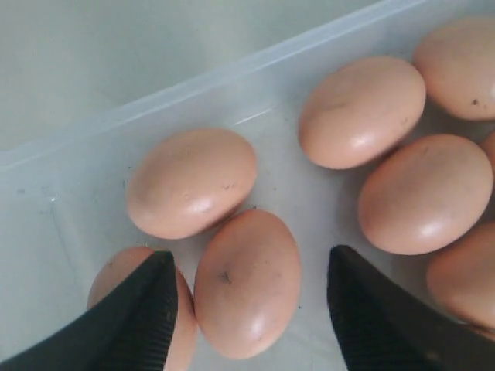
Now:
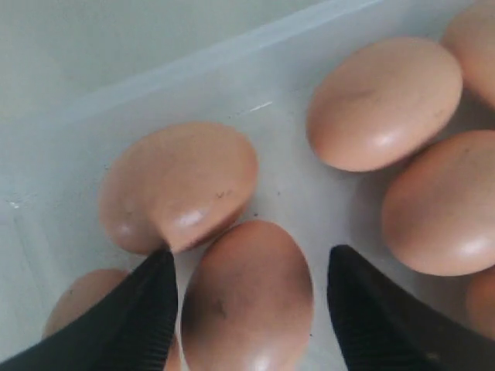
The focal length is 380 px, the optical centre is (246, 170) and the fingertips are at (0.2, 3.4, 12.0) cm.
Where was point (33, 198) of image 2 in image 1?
[67, 192]
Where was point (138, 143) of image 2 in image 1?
[157, 146]
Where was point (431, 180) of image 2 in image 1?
[397, 175]
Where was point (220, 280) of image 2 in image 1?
[226, 257]
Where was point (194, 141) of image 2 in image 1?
[204, 144]
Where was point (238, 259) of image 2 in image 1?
[240, 240]
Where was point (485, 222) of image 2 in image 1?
[441, 209]
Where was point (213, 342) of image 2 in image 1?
[220, 303]
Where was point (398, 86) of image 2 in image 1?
[371, 98]
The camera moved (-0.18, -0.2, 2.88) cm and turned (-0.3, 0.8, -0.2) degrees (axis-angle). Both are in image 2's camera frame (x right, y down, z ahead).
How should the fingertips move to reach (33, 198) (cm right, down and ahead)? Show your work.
In image 1: (67, 192)
Lens distortion: small
Without the rotation = (67, 192) rotated by (0.3, -0.8, 0.2) degrees = (60, 190)
Shift in x = 60 - 33 = 27 px
Pixels from centre = 60 - 246 = -186 px
Depth = (focal length * move right - pixels from centre * move ahead) / shift = (380 * (-0.18) - (-186) * 2.88) / 27 = (-68.4 - (-535.68)) / 27 = 467.28 / 27 = 17.3 cm
Right of the camera = (x - centre x) * depth / focal length = (33 - 246) * 17.3 / 380 = -9.7 cm
Down from the camera = (y - centre y) * depth / focal length = (198 - 170) * 17.3 / 380 = 1.3 cm
Offset = (right, down, depth) - fingertips = (-9.7, 1.3, 17.3) - (0.2, 3.4, 12.0) = (-9.9, -2.1, 5.3) cm
Between the fingers? no
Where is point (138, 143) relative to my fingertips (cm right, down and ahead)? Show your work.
In image 1: (157, 146)
Lens distortion: small, but the point shifts too little to triangulate reliably
Depth by eye ≈ 13.3 cm
Right of the camera = (x - centre x) * depth / focal length = (138 - 246) * 13.3 / 380 = -3.8 cm
Down from the camera = (y - centre y) * depth / focal length = (143 - 170) * 13.3 / 380 = -0.9 cm
Offset = (right, down, depth) - fingertips = (-3.8, -0.9, 13.3) - (0.2, 3.4, 12.0) = (-4.0, -4.3, 1.3) cm
Between the fingers? no
